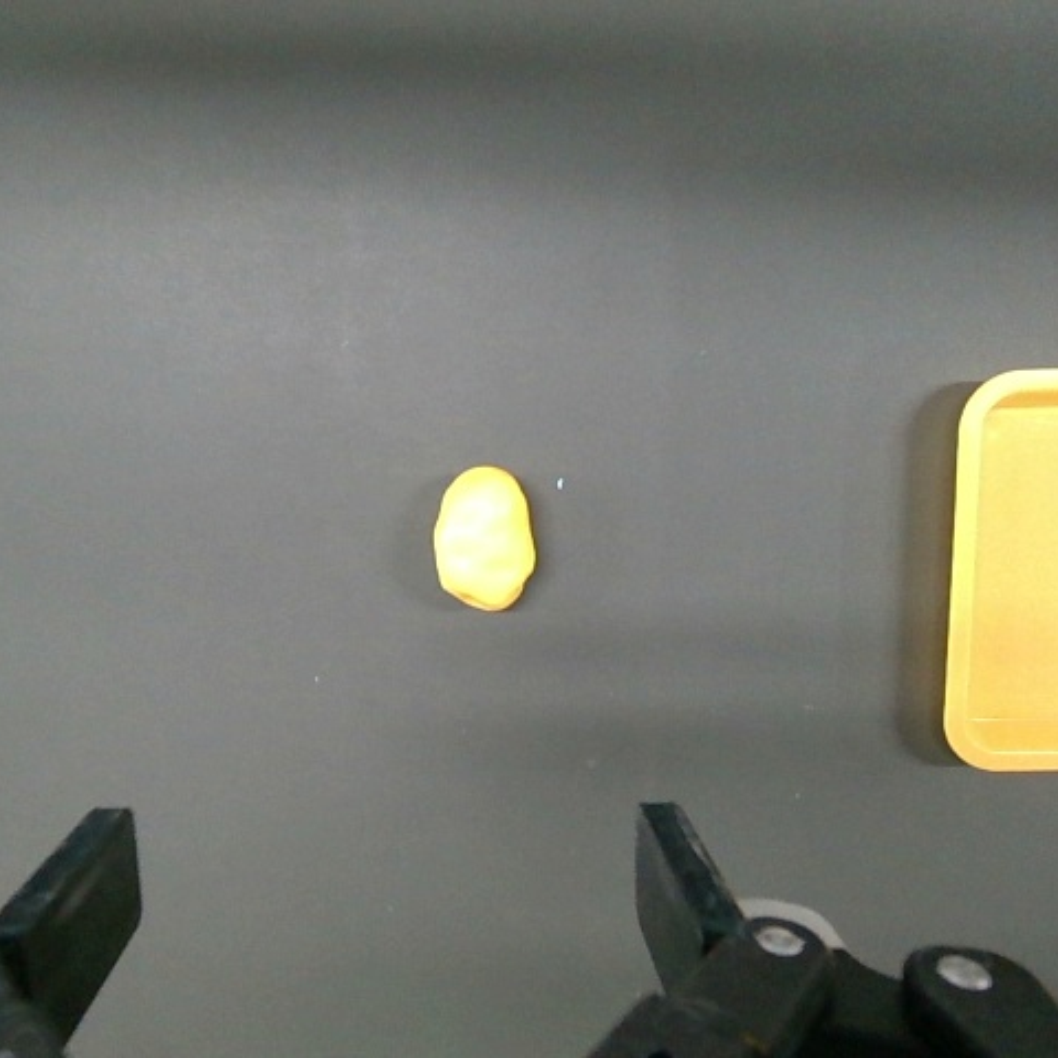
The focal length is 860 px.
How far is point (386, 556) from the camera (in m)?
0.596
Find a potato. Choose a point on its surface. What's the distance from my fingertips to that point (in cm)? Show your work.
Where the fingertips would meet: at (389, 861), depth ≈ 16.4 cm
Potato: at (483, 538), depth ≈ 53.6 cm
Ahead = object depth - fingertip depth = 53.6 - 16.4 = 37.2 cm
Right of the fingertips ≈ 3.6 cm
Down from the fingertips ≈ -6.2 cm
Distance = √(ahead² + right² + down²) = √(37.2² + 3.6² + (-6.2)²) = 37.9 cm
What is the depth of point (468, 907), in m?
0.628
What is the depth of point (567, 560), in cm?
59.0
